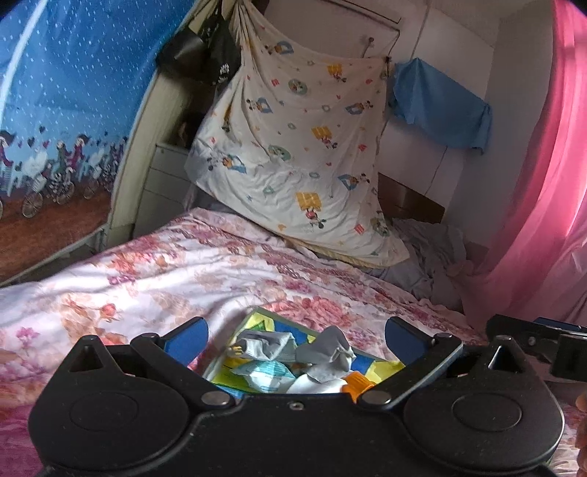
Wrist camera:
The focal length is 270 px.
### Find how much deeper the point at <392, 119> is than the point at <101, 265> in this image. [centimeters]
By about 117.2 cm.

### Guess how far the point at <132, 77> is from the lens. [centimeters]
Estimated at 76.6 cm.

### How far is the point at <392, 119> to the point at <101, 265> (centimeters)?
Roughly 177.8 cm in a straight line.

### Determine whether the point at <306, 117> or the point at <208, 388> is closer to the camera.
That's the point at <208, 388>.

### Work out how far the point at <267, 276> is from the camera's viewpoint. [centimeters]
77.4 cm or so.

